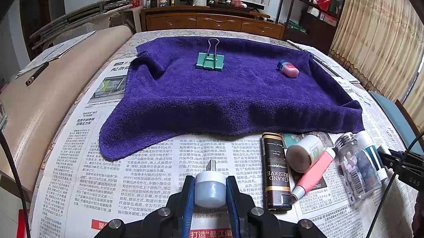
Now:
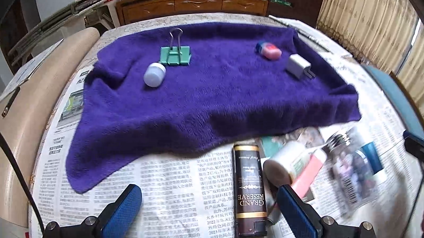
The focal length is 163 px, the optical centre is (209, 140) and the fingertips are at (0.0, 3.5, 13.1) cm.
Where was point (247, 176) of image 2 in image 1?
[275, 158]
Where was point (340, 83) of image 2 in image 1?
[347, 100]
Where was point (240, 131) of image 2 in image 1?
[268, 124]
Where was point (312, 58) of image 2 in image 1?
[324, 78]
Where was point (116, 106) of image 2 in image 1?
[157, 91]
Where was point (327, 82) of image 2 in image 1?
[336, 100]
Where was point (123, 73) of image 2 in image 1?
[164, 68]
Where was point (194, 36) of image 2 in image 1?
[226, 48]
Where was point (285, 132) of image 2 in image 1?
[301, 131]
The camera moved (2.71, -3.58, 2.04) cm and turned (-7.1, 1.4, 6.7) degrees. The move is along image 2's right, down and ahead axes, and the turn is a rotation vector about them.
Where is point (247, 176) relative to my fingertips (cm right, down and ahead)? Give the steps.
In image 1: (275, 158)
Lens distortion: small
With the camera's turn undone = (275, 158) rotated by (7.1, -1.4, -6.7) degrees = (271, 130)
Shift in y = 130 - 176 = -46 px
Pixels from centre = 130 - 140 = -10 px
Depth = (focal length * move down - pixels from centre * move ahead) / shift = (163 * (-3.58) - (-10) * 2.04) / (-46) = (-583.54 - (-20.4)) / (-46) = -563.14 / (-46) = 12.2 cm
Right of the camera ≈ 3.0 cm
Down from the camera ≈ 2.9 cm
From the fingertips = (right, down, depth) - fingertips = (3.0, 2.9, 12.2) - (0.0, 3.5, 13.1) = (3.0, -0.6, -0.9) cm
Between the fingers? maybe
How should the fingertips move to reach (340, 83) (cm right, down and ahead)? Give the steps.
In image 1: (347, 100)
Lens distortion: too large to triangulate
Depth ≈ 17.3 cm
Right of the camera ≈ 19.4 cm
Down from the camera ≈ -8.4 cm
From the fingertips = (right, down, depth) - fingertips = (19.4, -8.4, 17.3) - (0.0, 3.5, 13.1) = (19.4, -11.9, 4.2) cm
Between the fingers? no
